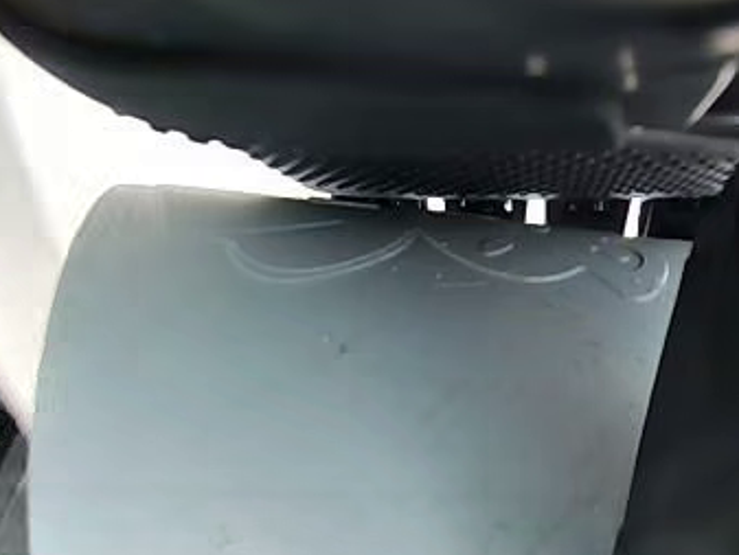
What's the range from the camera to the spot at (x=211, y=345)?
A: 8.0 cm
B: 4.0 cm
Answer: A
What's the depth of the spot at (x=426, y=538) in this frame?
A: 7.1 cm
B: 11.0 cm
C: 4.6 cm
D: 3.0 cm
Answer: A
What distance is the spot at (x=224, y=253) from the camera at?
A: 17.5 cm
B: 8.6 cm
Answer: B
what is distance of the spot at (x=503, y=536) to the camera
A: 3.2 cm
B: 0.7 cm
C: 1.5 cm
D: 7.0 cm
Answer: D
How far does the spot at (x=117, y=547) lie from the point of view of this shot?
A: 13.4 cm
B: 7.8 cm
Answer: B
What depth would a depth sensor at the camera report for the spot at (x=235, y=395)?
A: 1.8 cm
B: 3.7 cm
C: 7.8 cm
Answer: C
